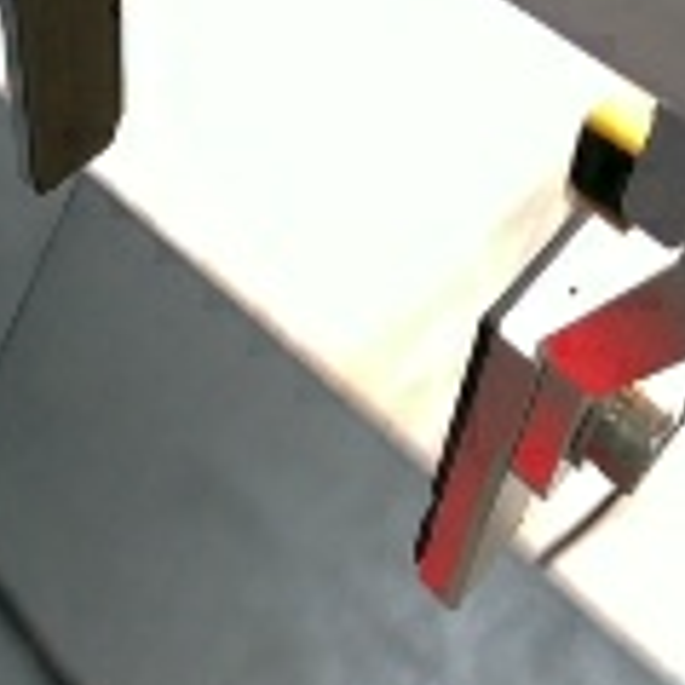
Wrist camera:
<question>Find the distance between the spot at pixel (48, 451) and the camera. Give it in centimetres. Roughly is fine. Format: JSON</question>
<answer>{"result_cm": 49}</answer>
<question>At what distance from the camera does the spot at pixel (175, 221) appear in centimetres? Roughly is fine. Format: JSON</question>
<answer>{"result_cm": 65}</answer>
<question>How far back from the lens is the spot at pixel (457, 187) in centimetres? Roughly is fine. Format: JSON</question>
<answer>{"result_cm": 60}</answer>
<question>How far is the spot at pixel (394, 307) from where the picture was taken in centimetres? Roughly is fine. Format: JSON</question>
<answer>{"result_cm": 61}</answer>
